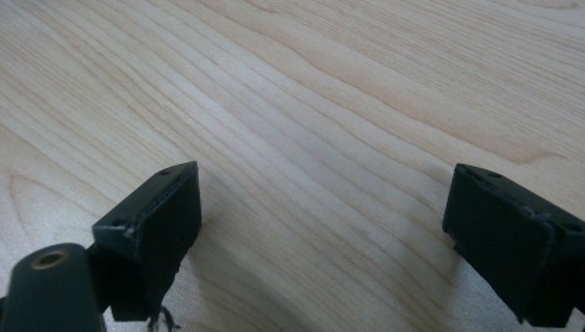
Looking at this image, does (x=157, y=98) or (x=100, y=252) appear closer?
(x=100, y=252)

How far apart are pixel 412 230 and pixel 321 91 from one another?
0.068 m

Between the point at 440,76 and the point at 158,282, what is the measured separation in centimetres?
13.5

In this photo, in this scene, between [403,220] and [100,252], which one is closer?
[100,252]

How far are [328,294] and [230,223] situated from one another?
42 millimetres

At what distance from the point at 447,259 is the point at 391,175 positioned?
0.114ft

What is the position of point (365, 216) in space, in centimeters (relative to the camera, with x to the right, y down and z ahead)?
(2.7, 1.8, 11.1)

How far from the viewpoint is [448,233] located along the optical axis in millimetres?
110

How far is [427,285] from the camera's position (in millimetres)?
101

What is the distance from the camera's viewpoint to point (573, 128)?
0.404 ft

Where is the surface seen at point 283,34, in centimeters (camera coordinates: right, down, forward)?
(-0.4, -6.3, 14.6)

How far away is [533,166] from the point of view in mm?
117

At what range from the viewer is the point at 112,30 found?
5.85 inches

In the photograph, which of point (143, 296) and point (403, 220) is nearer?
point (143, 296)

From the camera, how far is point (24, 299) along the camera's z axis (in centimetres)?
4.8

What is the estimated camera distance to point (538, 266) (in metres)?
0.062

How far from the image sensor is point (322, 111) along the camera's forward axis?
0.424 feet

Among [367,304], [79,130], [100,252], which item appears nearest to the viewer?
[100,252]

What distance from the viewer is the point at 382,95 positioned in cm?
13.2

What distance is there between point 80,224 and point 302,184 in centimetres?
8.3

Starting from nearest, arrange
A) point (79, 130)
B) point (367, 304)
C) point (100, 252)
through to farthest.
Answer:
point (100, 252) < point (367, 304) < point (79, 130)

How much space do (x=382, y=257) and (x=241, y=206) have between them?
0.053 meters

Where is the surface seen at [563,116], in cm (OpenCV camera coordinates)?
(11.2, -2.0, 12.5)
